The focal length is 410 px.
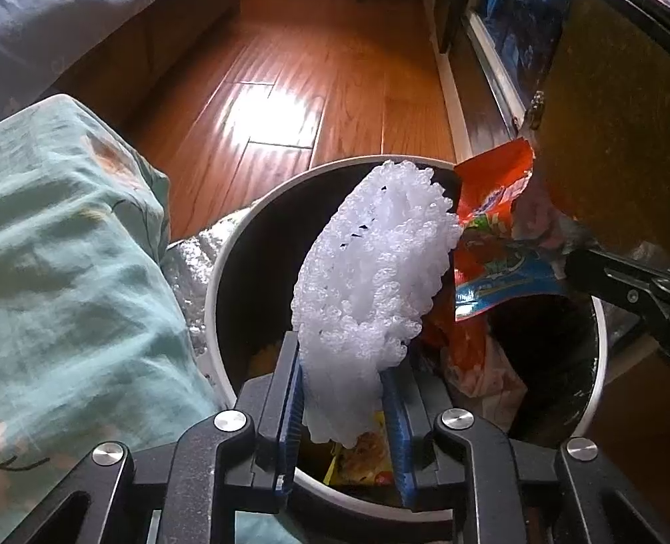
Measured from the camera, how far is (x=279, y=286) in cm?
23.6

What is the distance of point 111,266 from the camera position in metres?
0.167

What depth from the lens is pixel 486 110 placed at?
69.9 centimetres

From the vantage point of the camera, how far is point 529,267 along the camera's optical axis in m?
0.154

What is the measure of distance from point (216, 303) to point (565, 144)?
0.416 metres

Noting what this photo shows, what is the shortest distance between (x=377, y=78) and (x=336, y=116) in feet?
0.867

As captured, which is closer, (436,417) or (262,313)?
(436,417)

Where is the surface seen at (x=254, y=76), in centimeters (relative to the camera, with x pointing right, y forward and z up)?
(-25.1, 114.7, 59.6)

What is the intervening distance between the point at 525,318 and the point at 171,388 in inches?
8.32

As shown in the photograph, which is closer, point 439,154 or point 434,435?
point 434,435

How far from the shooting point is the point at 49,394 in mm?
127

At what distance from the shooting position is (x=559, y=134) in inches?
16.40

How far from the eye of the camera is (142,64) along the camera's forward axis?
34.93 inches

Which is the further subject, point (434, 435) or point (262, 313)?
point (262, 313)

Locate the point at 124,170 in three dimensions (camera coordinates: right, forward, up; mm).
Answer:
(-151, 261, 70)

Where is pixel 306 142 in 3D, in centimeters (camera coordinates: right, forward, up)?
(-7.1, 97.4, 31.5)

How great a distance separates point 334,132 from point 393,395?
0.995 m

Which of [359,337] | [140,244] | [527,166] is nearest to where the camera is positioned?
[359,337]

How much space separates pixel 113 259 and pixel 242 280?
0.065m

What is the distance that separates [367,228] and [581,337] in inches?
6.15

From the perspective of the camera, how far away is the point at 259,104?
41.51 inches

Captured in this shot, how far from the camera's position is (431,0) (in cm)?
144.3

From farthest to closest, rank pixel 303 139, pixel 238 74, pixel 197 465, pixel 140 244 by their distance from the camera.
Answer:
pixel 238 74 → pixel 303 139 → pixel 140 244 → pixel 197 465
